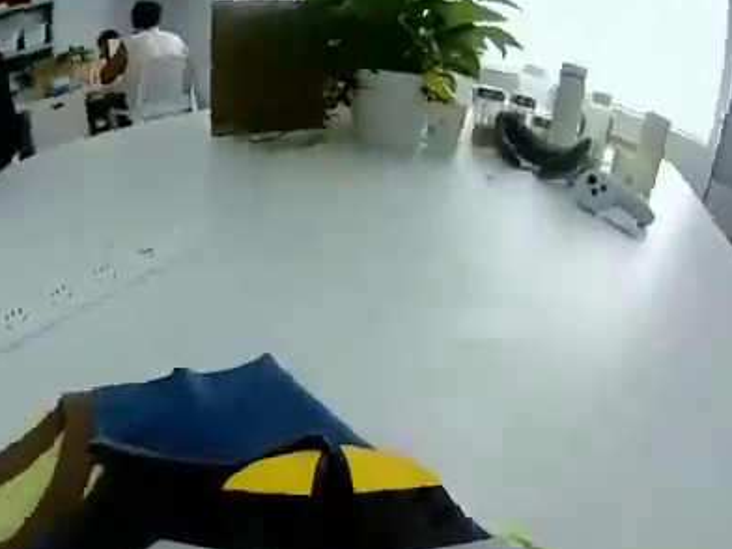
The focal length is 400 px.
The leafy green plant at <402, 27> from the white table at <473, 316>, distance? A rough figure will do.
About 46 cm
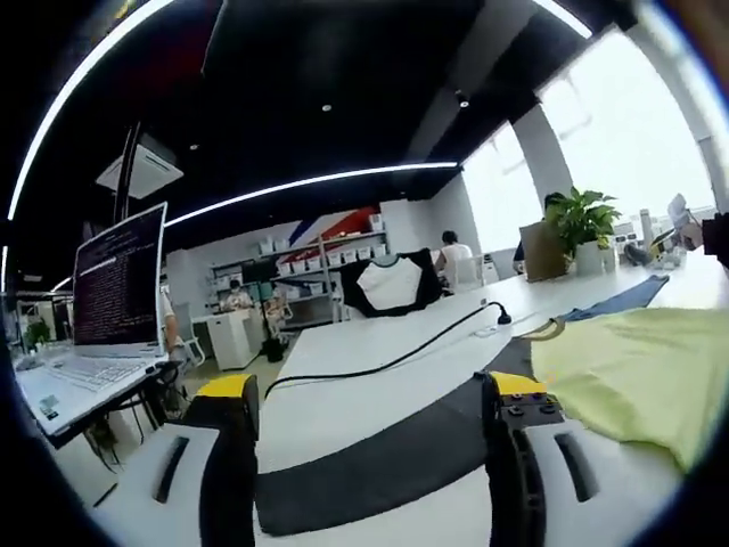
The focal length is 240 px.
The spot at pixel <572, 301> from the spot at pixel <230, 328>, distance? A rough figure will do.
About 336 cm
